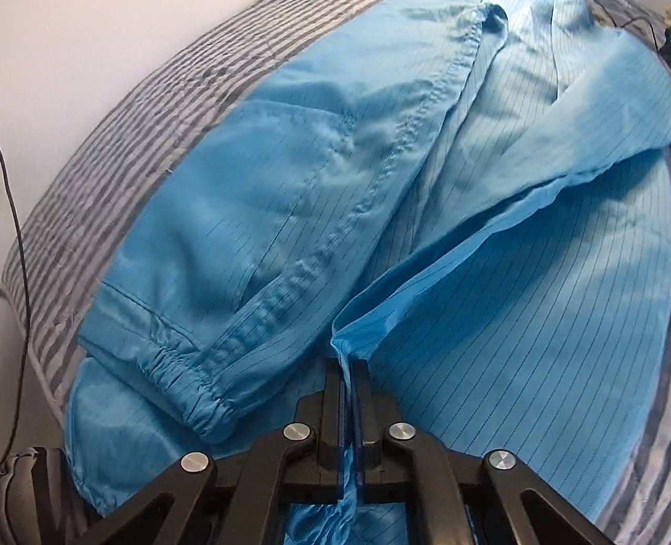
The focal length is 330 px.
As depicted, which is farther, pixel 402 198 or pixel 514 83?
pixel 514 83

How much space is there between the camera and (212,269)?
0.16 m

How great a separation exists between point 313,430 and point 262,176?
156 millimetres

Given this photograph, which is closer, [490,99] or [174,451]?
[174,451]

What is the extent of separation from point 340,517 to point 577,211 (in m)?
0.18

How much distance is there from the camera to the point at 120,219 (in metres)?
0.24

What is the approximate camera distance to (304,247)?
158 millimetres

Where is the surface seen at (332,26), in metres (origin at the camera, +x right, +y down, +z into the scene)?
(-0.005, -0.319, 0.334)

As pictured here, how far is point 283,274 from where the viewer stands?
151 millimetres

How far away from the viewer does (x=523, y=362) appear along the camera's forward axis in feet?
0.37

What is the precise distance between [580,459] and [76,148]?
0.56 meters

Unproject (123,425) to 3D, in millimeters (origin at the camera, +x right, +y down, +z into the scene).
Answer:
(-108, 77, 126)

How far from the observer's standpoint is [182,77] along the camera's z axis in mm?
349

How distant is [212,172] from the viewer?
0.20 m

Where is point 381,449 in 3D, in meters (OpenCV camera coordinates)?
(0.012, 0.044, 0.073)

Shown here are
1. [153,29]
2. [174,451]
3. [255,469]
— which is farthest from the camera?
[153,29]

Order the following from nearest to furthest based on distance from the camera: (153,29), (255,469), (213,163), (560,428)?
(255,469) → (560,428) → (213,163) → (153,29)

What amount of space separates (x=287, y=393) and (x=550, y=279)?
5.04 inches

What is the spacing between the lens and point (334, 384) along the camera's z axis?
0.326ft

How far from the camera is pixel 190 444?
12.7cm

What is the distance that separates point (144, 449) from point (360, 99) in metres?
0.25

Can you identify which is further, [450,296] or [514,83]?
[514,83]

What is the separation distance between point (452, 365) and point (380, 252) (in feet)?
0.20
